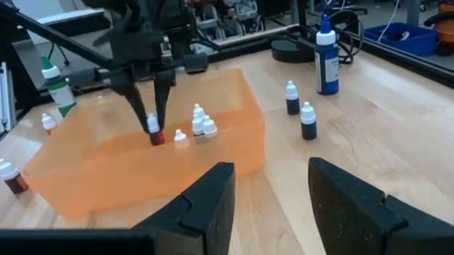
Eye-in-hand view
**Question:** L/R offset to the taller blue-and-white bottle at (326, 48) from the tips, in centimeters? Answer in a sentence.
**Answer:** I need to move sideways to line up with the taller blue-and-white bottle at (326, 48), and the move is 11 centimeters to the right.

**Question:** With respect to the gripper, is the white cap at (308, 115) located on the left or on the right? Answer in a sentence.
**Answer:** The white cap at (308, 115) is positioned to the gripper's right.

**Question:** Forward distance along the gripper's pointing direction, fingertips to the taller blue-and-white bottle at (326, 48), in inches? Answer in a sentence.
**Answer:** To be level with the taller blue-and-white bottle at (326, 48), the gripper must still advance 13 inches.

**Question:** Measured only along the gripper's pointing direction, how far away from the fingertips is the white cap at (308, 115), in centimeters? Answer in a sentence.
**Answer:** In the pointing direction, the distance still to close between the jaws and the white cap at (308, 115) is 24 centimeters.

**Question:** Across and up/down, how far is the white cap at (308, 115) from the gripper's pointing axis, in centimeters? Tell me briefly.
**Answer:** You'd move 7 centimeters to the right and 7 centimeters down.

